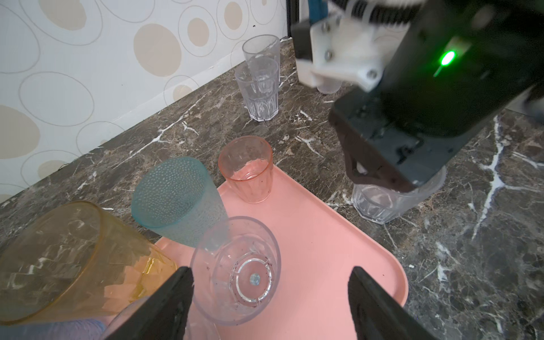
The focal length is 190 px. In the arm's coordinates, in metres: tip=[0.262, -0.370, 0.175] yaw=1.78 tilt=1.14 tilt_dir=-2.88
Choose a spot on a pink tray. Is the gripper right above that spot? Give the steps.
Pink tray: at (323, 244)
Where the gripper would land: (285, 309)
Gap right in the image ≈ 0.054 m
Gap up in the image ≈ 0.064 m
Image right, in the arm's axes = (cos(yaw), sin(yaw)) = (cos(1.78), sin(1.78)) = (-0.208, 0.978)
Image up, in the arm's axes = (-sin(yaw), cos(yaw)) = (-0.978, -0.208)
Move = gap right × image right + gap up × image up = 0.054 × (-0.208, 0.978) + 0.064 × (-0.978, -0.208) = (-0.074, 0.040) m
Target = tip + move = (0.262, -0.370) + (-0.074, 0.040) = (0.188, -0.330) m
Length of the move = √((-0.074)² + 0.040²) = 0.084 m
Lined up (within 0.02 m)? 0.084 ≥ 0.02, so no
